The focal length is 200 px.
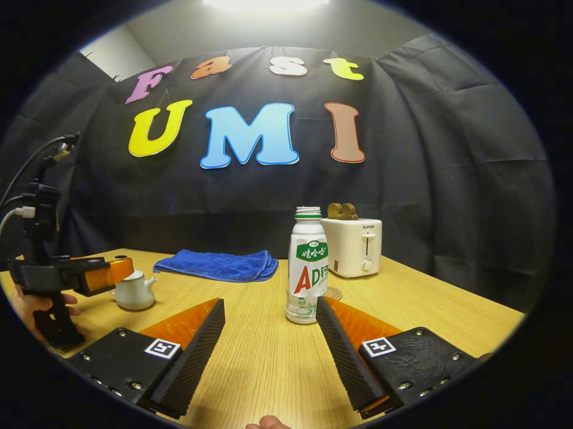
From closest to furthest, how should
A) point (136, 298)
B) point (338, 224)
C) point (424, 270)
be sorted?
point (136, 298), point (338, 224), point (424, 270)

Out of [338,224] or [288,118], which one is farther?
[288,118]

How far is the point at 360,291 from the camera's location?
14.60 inches

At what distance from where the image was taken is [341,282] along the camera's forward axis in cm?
43.0

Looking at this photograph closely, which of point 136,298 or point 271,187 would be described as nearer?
point 136,298

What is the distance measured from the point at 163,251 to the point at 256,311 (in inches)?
22.34

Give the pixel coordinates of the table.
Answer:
(424, 310)

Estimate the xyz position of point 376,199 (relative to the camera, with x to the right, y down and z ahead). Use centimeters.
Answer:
(36.1, -6.7, 69.7)

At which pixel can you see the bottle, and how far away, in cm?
(307, 269), 24.9 cm

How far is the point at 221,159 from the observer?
617 mm

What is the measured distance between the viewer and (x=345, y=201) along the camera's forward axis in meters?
0.68

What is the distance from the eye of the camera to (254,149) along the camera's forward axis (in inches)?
24.82

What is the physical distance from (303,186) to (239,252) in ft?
1.15

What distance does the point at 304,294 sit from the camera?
25.1cm

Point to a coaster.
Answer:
[332, 294]

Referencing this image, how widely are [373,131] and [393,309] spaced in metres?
0.76

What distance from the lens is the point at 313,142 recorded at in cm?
65.5

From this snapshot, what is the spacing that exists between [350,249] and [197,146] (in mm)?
645

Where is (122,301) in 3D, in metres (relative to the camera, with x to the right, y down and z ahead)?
(-0.281, 0.173, 0.202)

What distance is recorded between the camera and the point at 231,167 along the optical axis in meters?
0.62
